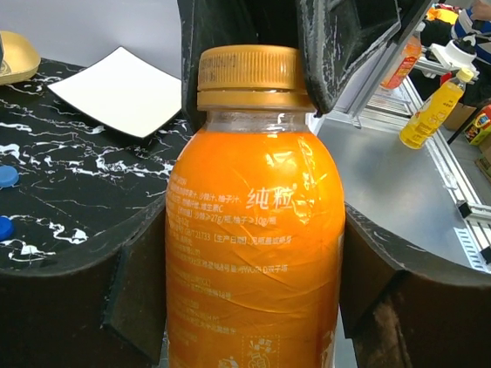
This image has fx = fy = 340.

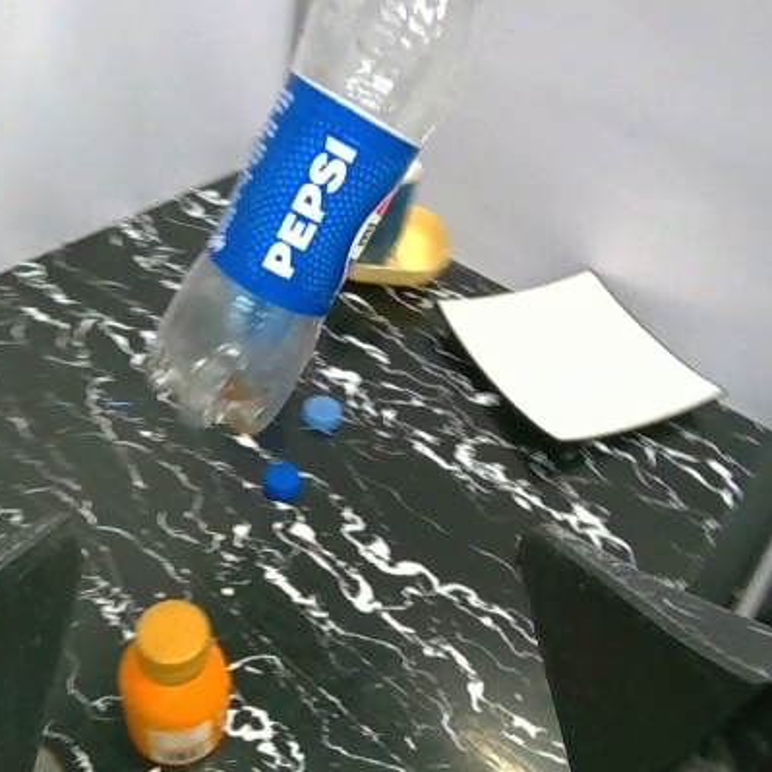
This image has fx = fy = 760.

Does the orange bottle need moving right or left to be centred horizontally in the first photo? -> left
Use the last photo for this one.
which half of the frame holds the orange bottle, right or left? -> left
